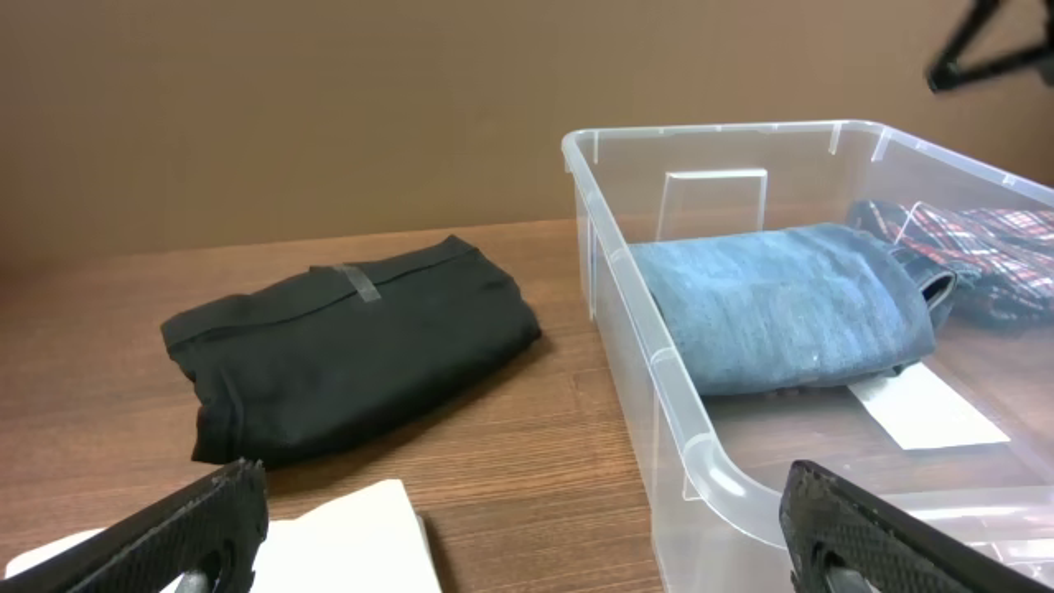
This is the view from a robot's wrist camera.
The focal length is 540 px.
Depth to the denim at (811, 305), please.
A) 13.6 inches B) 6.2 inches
A
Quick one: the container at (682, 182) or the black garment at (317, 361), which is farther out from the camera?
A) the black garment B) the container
B
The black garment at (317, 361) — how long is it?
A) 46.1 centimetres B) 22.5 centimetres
B
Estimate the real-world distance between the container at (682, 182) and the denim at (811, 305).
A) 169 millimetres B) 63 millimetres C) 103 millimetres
A
